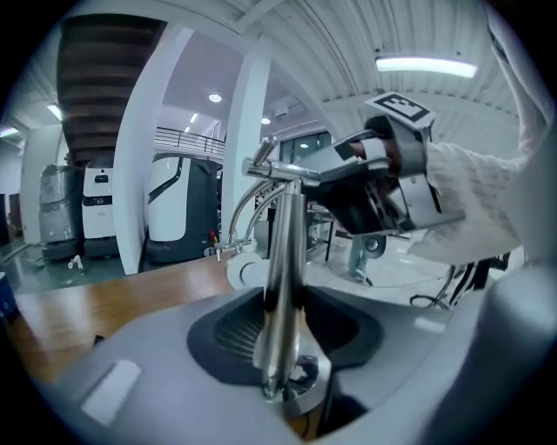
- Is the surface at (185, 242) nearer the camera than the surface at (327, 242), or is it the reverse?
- the surface at (185, 242)
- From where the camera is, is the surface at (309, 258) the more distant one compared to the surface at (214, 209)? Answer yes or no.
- yes
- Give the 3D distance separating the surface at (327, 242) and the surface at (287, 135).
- approximately 569.7 cm
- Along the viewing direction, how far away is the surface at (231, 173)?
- approximately 92.6 cm
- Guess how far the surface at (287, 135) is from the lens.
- approximately 550.1 cm
